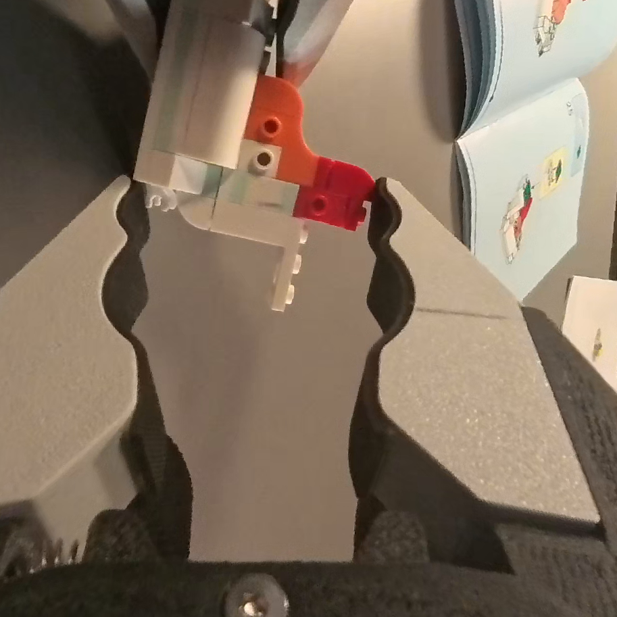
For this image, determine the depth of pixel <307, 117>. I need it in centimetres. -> That's 19 centimetres.
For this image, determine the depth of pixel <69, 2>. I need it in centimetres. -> That's 12 centimetres.
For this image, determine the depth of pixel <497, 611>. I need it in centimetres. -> That's 6 centimetres.
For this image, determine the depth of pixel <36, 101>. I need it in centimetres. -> That's 12 centimetres.
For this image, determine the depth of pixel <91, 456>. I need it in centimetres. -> That's 7 centimetres.
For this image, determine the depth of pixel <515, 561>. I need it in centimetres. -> That's 6 centimetres.
